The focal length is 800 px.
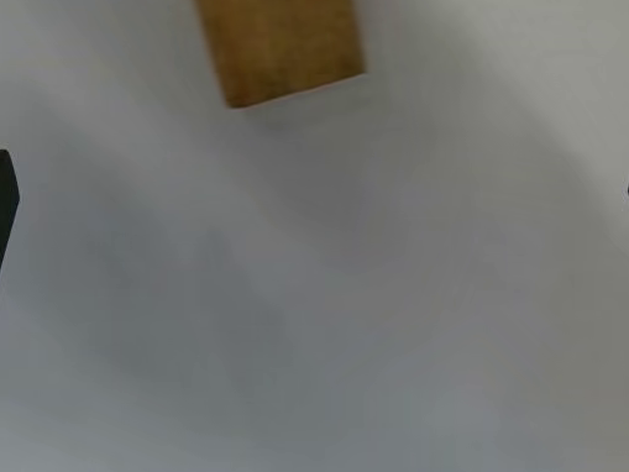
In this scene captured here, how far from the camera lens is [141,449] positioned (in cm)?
27.3

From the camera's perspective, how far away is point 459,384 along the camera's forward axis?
0.281m

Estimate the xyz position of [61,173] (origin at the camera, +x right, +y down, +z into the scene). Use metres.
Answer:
(-0.074, -0.018, 0.225)

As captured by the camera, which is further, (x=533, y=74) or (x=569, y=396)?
(x=569, y=396)

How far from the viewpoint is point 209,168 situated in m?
0.232

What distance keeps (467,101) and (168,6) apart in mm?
90

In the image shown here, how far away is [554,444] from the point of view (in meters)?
0.300

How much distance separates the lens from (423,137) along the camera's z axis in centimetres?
23.8

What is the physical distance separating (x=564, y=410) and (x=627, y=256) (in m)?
0.062

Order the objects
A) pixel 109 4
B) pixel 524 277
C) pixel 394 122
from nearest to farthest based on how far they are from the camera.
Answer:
pixel 109 4 < pixel 394 122 < pixel 524 277

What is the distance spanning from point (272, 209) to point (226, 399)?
0.234 feet

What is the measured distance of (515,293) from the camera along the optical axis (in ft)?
0.880

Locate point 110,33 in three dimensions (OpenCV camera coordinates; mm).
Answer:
(-55, -55, 211)

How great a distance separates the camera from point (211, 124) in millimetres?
226

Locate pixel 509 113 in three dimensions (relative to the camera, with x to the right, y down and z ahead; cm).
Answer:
(5.7, -3.7, 24.0)

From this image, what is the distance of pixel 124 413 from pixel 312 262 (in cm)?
8.2

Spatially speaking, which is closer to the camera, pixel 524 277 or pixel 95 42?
pixel 95 42

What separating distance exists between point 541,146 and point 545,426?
10.8 centimetres

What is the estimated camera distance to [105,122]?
0.221m

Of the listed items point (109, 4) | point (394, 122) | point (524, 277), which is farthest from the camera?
point (524, 277)

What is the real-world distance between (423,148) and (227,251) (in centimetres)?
6.6

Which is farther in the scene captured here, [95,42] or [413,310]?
[413,310]

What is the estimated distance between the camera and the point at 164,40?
214 millimetres
